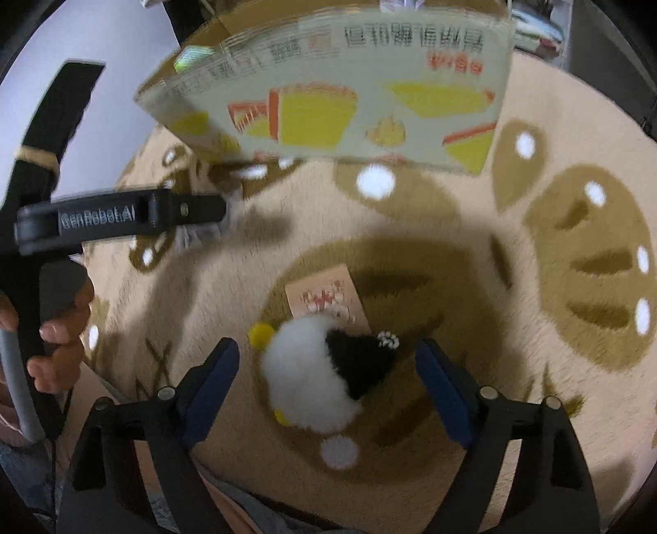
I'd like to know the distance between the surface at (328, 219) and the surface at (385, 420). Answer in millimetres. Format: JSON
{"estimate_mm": 130}
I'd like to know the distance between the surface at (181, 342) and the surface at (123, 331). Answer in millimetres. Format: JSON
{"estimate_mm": 114}
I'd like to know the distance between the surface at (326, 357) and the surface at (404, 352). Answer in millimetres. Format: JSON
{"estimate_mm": 51}
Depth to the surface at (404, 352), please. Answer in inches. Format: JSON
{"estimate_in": 5.2}
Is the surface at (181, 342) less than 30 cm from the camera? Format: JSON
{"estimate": true}
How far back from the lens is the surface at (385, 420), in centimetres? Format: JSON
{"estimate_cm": 12.7}
